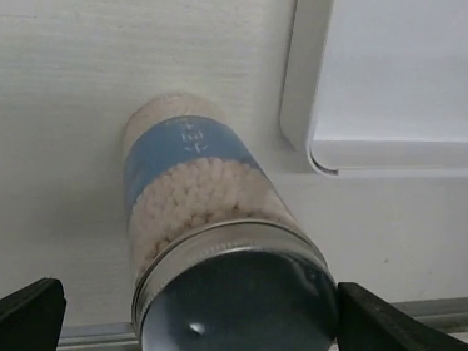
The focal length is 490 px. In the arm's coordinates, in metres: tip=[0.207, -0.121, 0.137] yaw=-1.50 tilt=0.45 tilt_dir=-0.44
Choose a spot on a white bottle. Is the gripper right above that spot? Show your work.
White bottle: at (223, 295)
Spot straight below the gripper: (195, 291)
Offset right in the picture ≈ 0.004 m
Offset up in the picture ≈ 0.012 m
Picture right, in the arm's axes = (cos(yaw), sin(yaw)) = (cos(-1.50), sin(-1.50)) = (0.071, -0.997)
Picture up, in the arm's axes = (-sin(yaw), cos(yaw)) = (0.997, 0.071)
Move = offset right · picture right + offset up · picture up = 0.004 · (0.071, -0.997) + 0.012 · (0.997, 0.071) = (0.012, -0.003) m
New position = tip + move = (0.207, -0.121) + (0.012, -0.003) = (0.219, -0.124) m
Length of the move = √(0.012² + (-0.003)²) = 0.012 m
Lined up (within 0.02 m)? 0.012 < 0.02, so yes
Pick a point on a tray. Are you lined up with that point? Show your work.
Tray: at (448, 69)
Spot straight below the gripper: (195, 291)
Offset right in the picture ≈ 0.163 m
Offset up in the picture ≈ 0.040 m
Picture right, in the arm's axes = (cos(yaw), sin(yaw)) = (cos(-1.50), sin(-1.50)) = (0.071, -0.997)
Picture up, in the arm's axes = (-sin(yaw), cos(yaw)) = (0.997, 0.071)
Move = offset right · picture right + offset up · picture up = 0.163 · (0.071, -0.997) + 0.040 · (0.997, 0.071) = (0.051, -0.160) m
New position = tip + move = (0.207, -0.121) + (0.051, -0.160) = (0.258, -0.281) m
Length of the move = √(0.051² + (-0.160)²) = 0.168 m
Lined up (within 0.02 m)? 0.168 ≥ 0.02, so no
